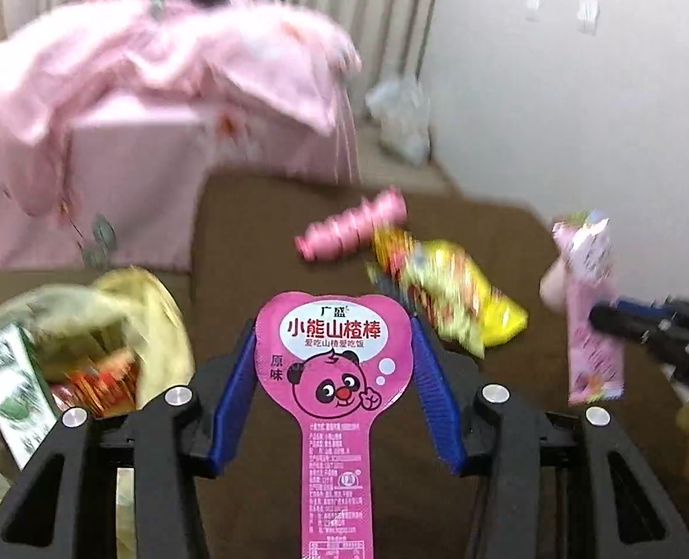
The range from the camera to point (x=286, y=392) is 0.11 meters.
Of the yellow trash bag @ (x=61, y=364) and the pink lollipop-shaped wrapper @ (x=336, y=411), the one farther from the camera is the yellow trash bag.
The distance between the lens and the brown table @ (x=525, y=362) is 0.30 meters.
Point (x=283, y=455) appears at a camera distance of 0.19 meters.
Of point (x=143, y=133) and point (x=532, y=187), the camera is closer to point (x=143, y=133).
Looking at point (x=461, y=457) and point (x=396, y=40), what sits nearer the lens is point (x=461, y=457).
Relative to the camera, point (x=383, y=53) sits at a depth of 1.88 meters.
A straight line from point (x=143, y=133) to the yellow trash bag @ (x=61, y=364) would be 0.32 meters long.
